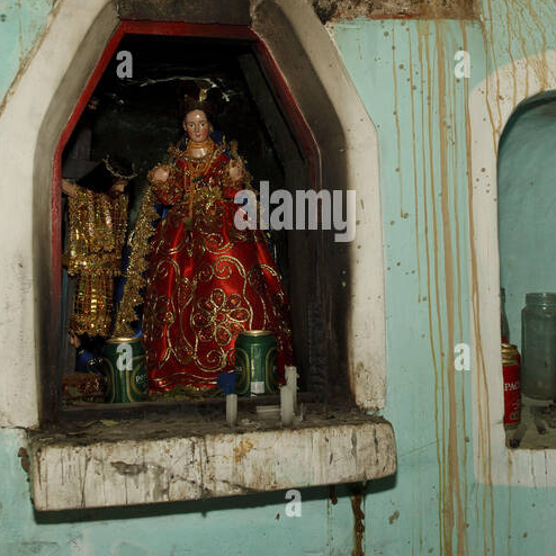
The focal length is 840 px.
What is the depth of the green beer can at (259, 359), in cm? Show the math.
Edge pixels: (257, 330), (257, 395)
True span ≈ 18.2 cm
Span in the image = 395 − 330 = 65 px
Distance from the camera = focal length × true span ÷ span in the image = 840 × 18.2 ÷ 65 = 235.2 cm
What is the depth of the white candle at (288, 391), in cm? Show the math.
Edge pixels: (288, 366), (288, 424)
True span ≈ 15.1 cm
Span in the image = 424 − 366 = 58 px
Distance from the camera = focal length × true span ÷ span in the image = 840 × 15.1 ÷ 58 = 218.7 cm
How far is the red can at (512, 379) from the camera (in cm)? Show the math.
Edge pixels: (510, 343), (513, 427)
True span ≈ 25.2 cm
Span in the image = √((513 − 510)² + (427 − 343)²) = 84 px
Distance from the camera = focal length × true span ÷ span in the image = 840 × 25.2 ÷ 84 = 252.0 cm
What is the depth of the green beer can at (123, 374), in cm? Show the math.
Edge pixels: (123, 337), (128, 403)
True span ≈ 18.6 cm
Span in the image = √((128 − 123)² + (403 − 337)²) = 66 px
Distance from the camera = focal length × true span ÷ span in the image = 840 × 18.6 ÷ 66 = 236.7 cm
